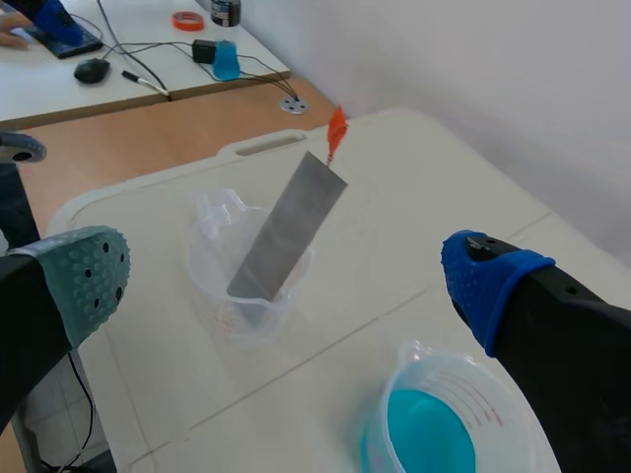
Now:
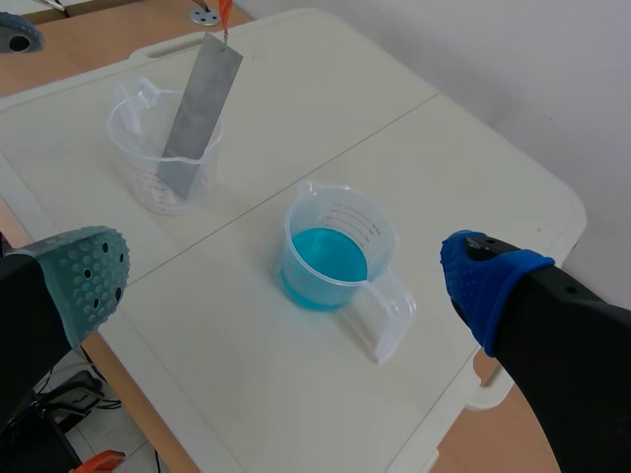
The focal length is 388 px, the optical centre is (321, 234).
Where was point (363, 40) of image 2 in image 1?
[462, 146]
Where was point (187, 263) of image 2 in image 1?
[248, 414]
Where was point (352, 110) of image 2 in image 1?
[450, 227]
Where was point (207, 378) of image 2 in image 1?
out of view
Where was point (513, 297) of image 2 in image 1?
on the gripper
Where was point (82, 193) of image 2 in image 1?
[145, 307]
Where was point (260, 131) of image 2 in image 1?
[347, 246]
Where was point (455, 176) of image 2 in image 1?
hidden
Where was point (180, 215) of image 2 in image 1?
[248, 346]
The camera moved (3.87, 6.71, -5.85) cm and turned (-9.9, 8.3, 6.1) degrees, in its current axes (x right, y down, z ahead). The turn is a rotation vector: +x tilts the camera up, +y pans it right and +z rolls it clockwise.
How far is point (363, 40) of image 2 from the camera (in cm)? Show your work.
Match in image 1: (462, 146)
Lens distortion: small
With the camera's turn undone = (462, 146) rotated by (9.9, -8.3, -6.1) degrees = (394, 65)
Shift in x = 394 - 363 = 31 px
Pixels from centre = 394 - 321 = 73 px
Depth = (focal length × move right - pixels from centre × move ahead) / shift = (388 × 3.87 - 73 × (-5.85)) / 31 = (1501.56 - (-427.05)) / 31 = 1928.61 / 31 = 62.2 cm
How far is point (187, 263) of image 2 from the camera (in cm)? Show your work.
Match in image 1: (248, 414)
Lens distortion: small
With the camera's turn undone = (248, 414) rotated by (9.9, -8.3, -6.1) degrees = (210, 352)
Shift in y = 352 - 263 = 89 px
Pixels from centre = 352 - 234 = 118 px
Depth = (focal length × move down - pixels from centre × move ahead) / shift = (388 × 6.71 - 118 × (-5.85)) / 89 = (2603.48 - (-690.3)) / 89 = 3293.78 / 89 = 37.0 cm
